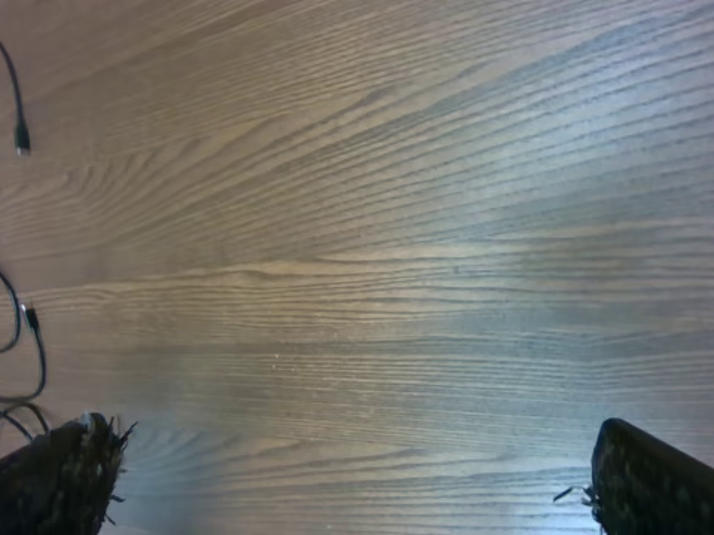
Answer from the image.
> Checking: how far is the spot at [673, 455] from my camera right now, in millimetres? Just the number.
75
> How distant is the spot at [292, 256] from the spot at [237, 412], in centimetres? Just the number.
16.7
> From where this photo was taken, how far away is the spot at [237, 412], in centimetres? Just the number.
46.2
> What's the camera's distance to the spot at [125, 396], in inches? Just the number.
20.7
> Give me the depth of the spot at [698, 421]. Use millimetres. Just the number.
302
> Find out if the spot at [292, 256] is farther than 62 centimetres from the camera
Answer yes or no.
No.
